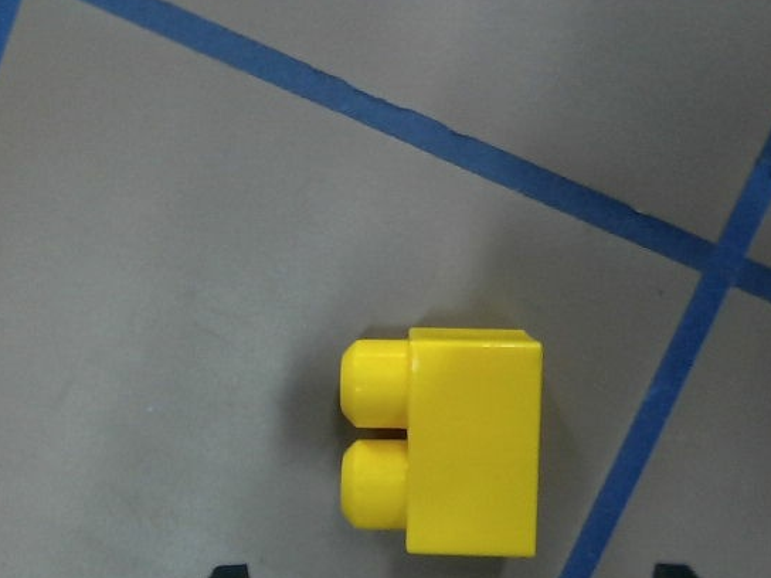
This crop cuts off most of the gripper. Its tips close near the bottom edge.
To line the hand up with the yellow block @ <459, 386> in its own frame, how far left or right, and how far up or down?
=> Move the gripper 0.1 inches right and 1.6 inches up.
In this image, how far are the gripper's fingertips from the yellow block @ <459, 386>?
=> 2.0 inches, roughly.
